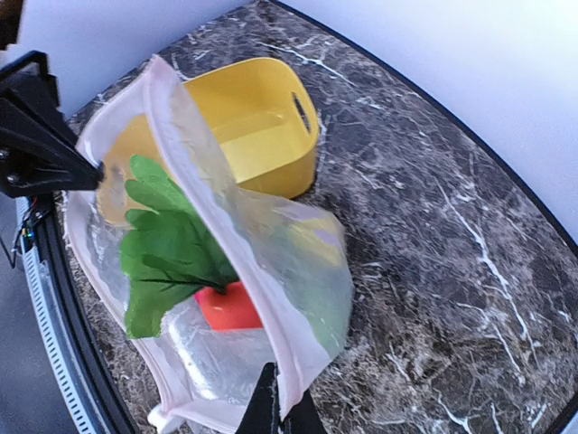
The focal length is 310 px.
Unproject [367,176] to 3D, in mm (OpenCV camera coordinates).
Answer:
(130, -61, 451)

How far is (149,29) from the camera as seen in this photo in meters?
0.638

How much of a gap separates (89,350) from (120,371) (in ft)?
0.239

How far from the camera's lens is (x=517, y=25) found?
10.60 inches

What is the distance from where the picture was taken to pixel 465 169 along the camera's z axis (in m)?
0.429

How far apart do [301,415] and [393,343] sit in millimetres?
344

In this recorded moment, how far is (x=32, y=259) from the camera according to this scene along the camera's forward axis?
0.495 metres

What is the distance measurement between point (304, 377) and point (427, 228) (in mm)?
385

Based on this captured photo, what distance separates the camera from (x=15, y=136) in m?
0.113

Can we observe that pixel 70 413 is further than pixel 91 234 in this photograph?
Yes

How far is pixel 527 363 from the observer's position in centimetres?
30.3

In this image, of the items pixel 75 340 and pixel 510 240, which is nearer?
pixel 510 240

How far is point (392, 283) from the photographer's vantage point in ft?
1.266

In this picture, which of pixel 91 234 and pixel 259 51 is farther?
pixel 259 51

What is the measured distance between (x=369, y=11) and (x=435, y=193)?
37.4 centimetres

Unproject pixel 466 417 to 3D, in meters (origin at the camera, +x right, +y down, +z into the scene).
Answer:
(0.245, 0.262, 0.297)

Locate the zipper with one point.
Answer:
(199, 185)

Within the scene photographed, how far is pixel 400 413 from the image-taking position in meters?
0.318
